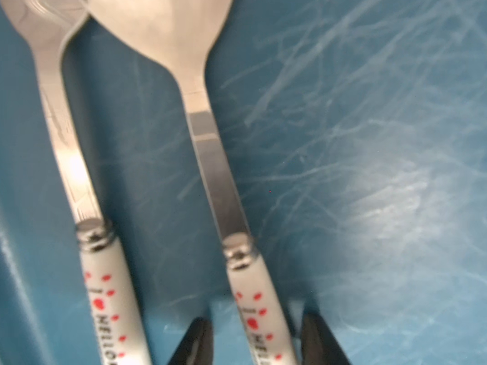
> Need to align with the blue tray at [454, 68]: what's my horizontal and vertical correction? Tell me briefly.
The offset is 1.6 in right and 2.9 in up.
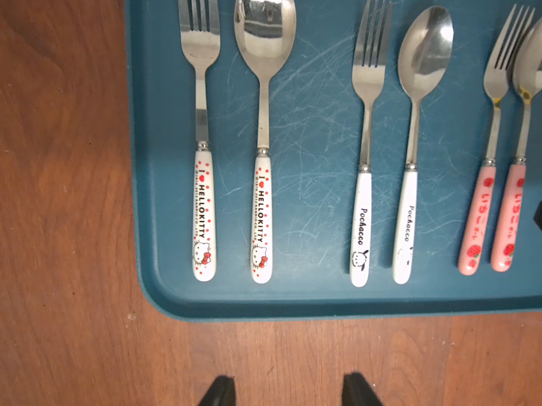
> Need to align with the spoon at [264, 4]: what's my horizontal and vertical correction? Tell me briefly.
The offset is 0.6 in left and 4.5 in up.
